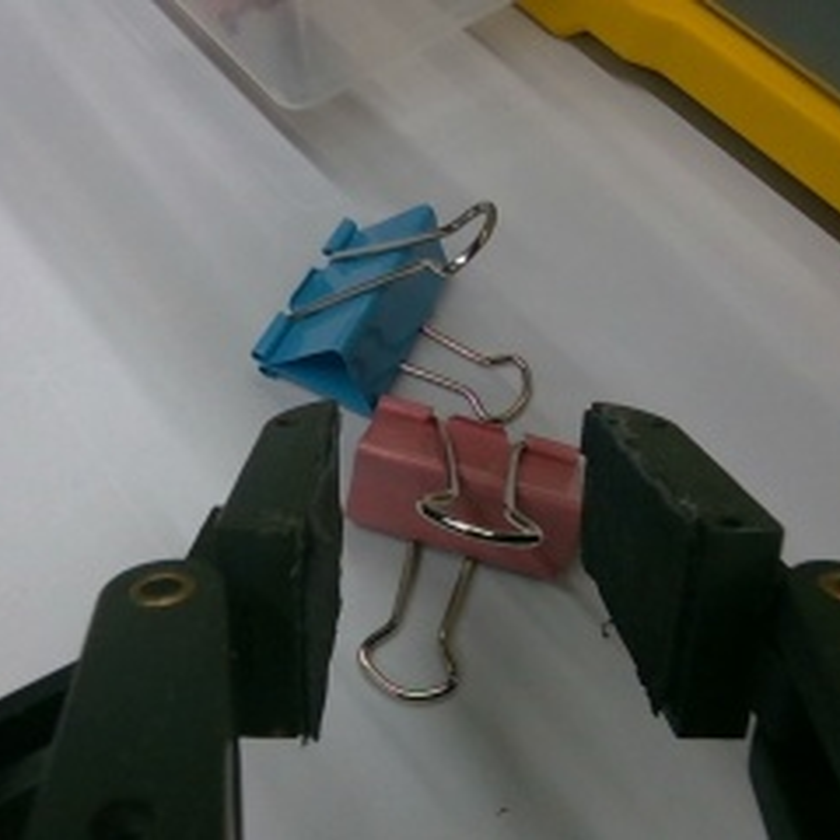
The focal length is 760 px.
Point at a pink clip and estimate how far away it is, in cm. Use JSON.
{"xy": [491, 509], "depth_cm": 13.5}
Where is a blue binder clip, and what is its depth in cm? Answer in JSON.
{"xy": [334, 344], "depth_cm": 14.4}
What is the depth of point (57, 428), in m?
0.153
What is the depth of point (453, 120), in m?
0.203
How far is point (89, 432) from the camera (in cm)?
15.3
